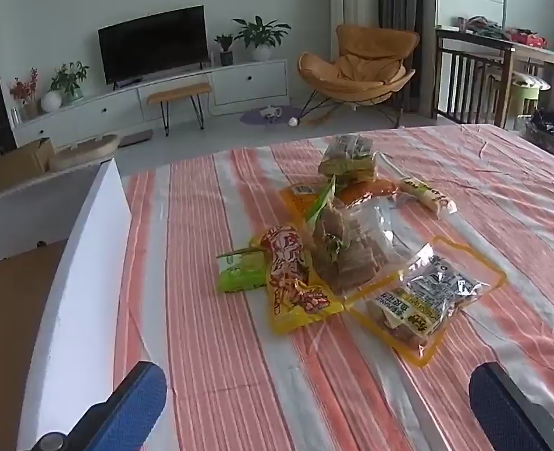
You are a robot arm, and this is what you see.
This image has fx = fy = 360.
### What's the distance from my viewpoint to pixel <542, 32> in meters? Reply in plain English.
In this image, the depth of pixel <542, 32> is roughly 2.26 m.

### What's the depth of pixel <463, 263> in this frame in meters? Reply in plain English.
The camera sees pixel <463, 263> at a depth of 0.36 m.

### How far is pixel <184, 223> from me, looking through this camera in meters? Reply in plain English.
The range from the camera to pixel <184, 223> is 0.48 m.

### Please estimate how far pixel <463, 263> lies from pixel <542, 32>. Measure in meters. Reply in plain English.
The distance from pixel <463, 263> to pixel <542, 32> is 3.43 m.

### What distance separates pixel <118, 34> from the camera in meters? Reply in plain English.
In camera coordinates, pixel <118, 34> has a depth of 2.36 m.

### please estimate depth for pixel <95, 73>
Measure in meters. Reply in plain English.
The estimated depth of pixel <95, 73> from the camera is 2.49 m.

